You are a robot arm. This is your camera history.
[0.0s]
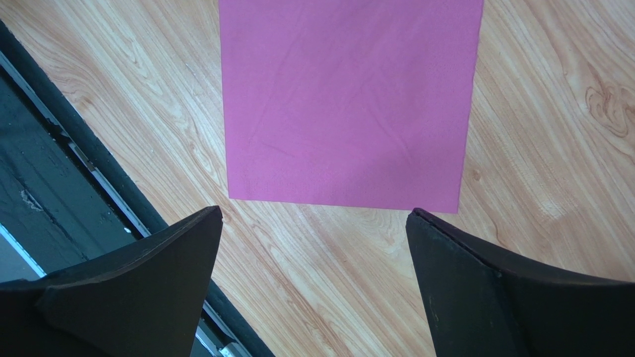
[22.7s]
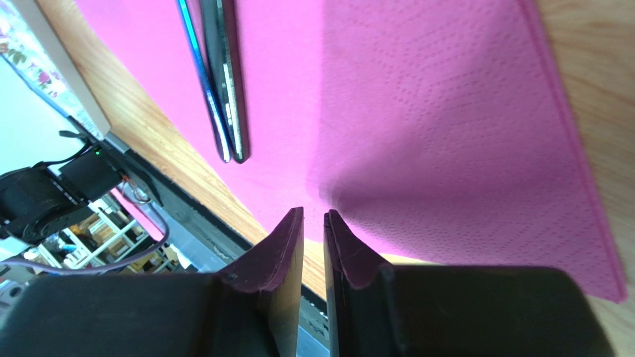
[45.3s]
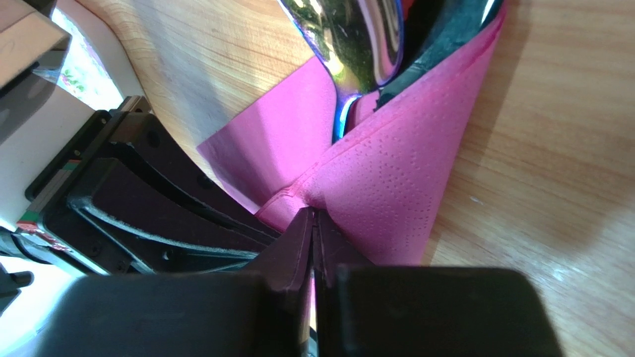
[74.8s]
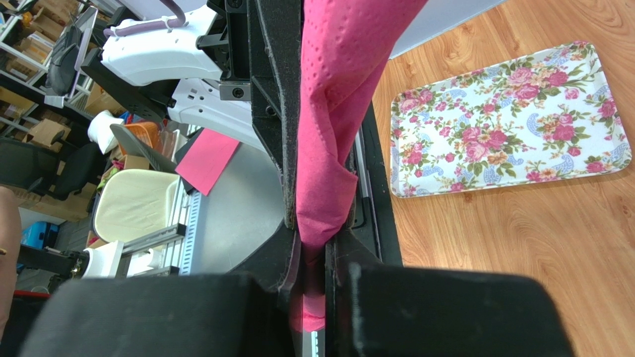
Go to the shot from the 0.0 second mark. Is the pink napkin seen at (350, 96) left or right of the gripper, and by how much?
3.0 cm right
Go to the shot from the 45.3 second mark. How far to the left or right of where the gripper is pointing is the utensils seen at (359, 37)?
1.1 cm right
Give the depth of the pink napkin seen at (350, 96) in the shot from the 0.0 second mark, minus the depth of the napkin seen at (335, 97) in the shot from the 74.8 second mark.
16.2 cm
